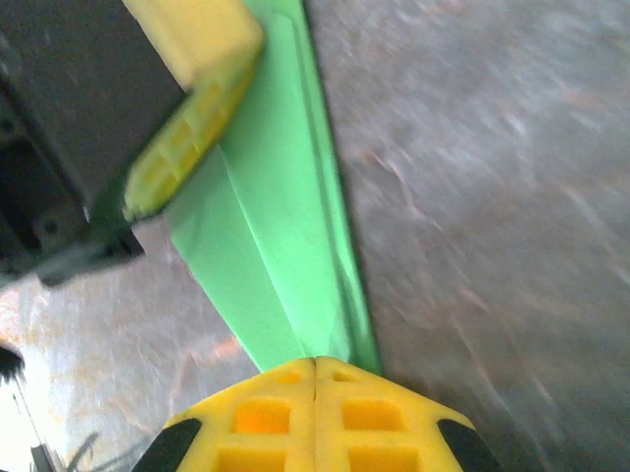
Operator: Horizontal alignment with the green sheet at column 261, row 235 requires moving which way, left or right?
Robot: left
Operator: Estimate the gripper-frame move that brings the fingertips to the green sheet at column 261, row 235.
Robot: left by 1.8 centimeters / up by 2.1 centimeters / forward by 3.6 centimeters
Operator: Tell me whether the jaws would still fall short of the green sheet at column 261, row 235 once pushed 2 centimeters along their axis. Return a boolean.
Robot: true
